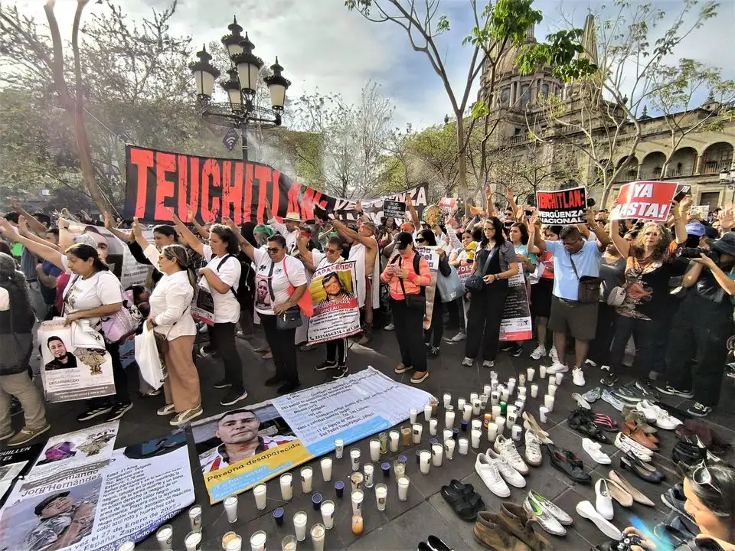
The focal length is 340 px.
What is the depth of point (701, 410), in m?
3.770
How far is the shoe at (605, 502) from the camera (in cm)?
250.4
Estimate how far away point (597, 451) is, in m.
3.141
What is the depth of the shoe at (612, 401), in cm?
407.0
